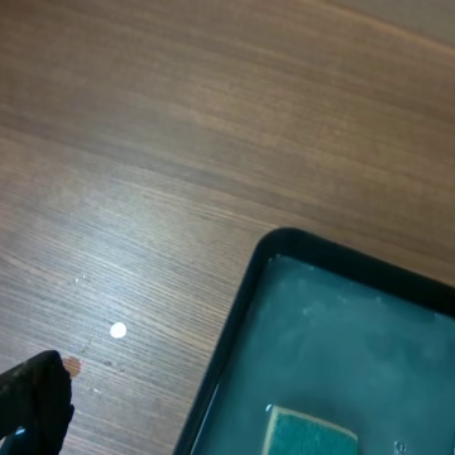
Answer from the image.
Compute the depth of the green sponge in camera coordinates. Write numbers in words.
Two hundred fifty-one millimetres.
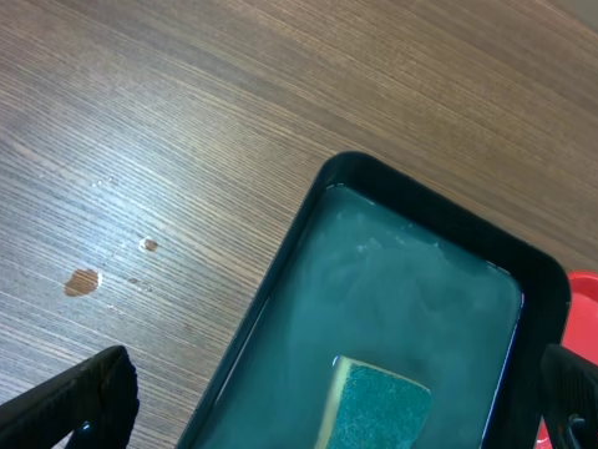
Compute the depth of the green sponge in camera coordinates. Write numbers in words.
Two hundred thirty millimetres.
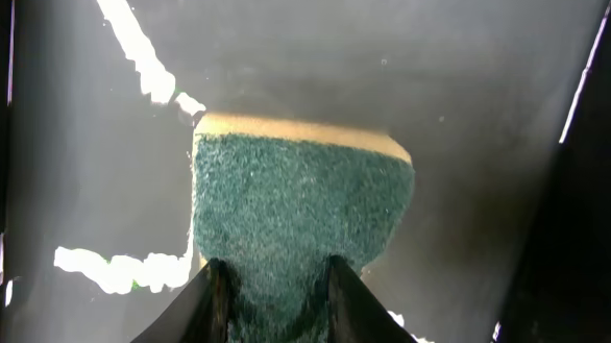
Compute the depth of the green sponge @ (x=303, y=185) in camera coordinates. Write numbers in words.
Eighty-nine millimetres.
